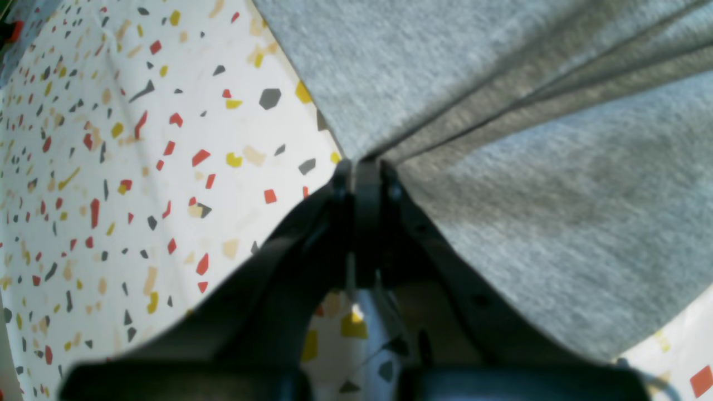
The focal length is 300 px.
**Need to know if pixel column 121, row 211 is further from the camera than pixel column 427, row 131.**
Yes.

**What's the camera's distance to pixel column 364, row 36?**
15.2cm.

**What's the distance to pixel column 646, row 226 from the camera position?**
9.4cm.

